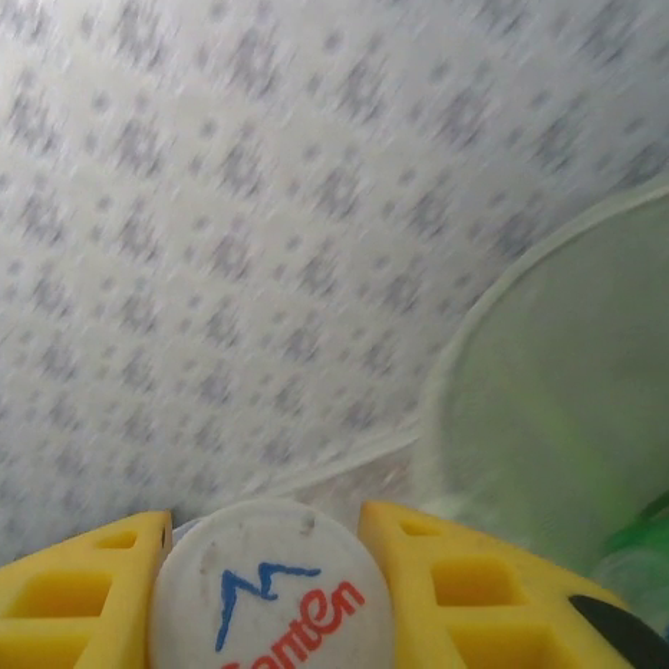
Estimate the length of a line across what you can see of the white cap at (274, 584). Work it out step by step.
Actual span ≈ 2.8 cm
Edge pixels: (155, 584), (385, 584)
Span in pixels = 385 - 155 = 230 px
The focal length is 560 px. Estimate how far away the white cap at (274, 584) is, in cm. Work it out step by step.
Depth = focal length × actual span / span in pixels = 560 × 2.8 / 230 = 6.8 cm
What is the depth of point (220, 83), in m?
0.435
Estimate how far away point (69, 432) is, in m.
0.678
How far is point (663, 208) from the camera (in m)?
0.296
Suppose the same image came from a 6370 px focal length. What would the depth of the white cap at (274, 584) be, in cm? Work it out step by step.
Depth = focal length × actual span / span in pixels = 6370 × 2.8 / 230 = 77.5 cm
